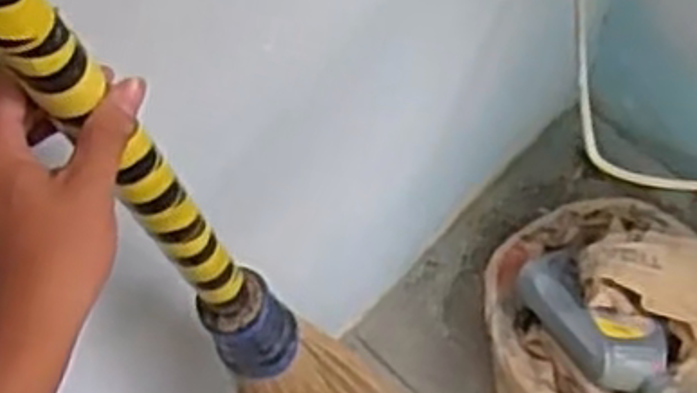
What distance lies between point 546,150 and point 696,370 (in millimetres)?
386

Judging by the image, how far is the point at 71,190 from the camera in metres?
0.55

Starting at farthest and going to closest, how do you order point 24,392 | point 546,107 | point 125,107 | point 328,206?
point 546,107
point 328,206
point 125,107
point 24,392

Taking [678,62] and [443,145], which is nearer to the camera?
[443,145]

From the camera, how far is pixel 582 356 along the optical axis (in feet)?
4.65

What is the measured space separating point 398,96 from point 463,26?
9.3 centimetres

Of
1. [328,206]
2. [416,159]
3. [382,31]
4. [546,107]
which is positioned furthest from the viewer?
[546,107]

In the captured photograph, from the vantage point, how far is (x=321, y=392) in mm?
1069

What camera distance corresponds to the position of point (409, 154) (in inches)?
48.89

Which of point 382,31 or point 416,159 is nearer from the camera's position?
point 382,31

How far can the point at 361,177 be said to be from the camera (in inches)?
46.50

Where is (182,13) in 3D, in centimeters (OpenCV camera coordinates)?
(-11.2, -12.3, 80.2)

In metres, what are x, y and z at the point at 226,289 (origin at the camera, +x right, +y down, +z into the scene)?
(-0.087, 0.066, 0.857)

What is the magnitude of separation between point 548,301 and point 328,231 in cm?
37.5

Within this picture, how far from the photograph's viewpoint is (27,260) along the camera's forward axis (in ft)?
1.76

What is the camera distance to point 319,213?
115.4 centimetres

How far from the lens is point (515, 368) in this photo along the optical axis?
58.22 inches

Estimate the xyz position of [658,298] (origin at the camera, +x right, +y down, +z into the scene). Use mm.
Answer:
(366, 120, 1434)

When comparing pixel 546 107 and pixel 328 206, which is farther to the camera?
pixel 546 107

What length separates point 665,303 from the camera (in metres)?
1.44

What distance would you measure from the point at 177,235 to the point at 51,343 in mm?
221

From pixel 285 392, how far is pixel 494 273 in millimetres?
574

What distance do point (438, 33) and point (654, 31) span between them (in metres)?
0.52
